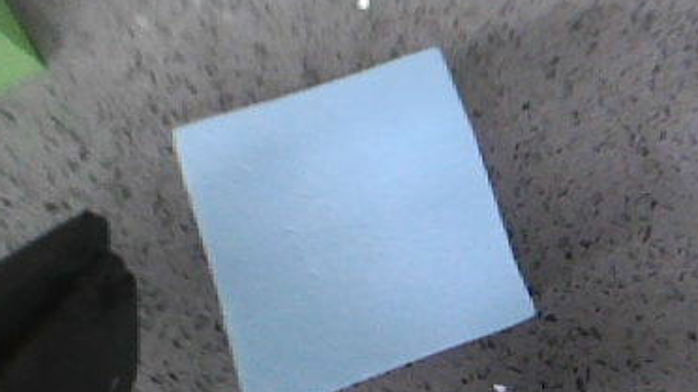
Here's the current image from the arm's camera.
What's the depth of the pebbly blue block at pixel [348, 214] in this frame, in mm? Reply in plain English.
Along the camera's viewing axis, the pebbly blue block at pixel [348, 214] is 184 mm out.
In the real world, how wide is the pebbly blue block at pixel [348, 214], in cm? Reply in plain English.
A grasp on the pebbly blue block at pixel [348, 214] requires a jaw opening of about 5.7 cm.
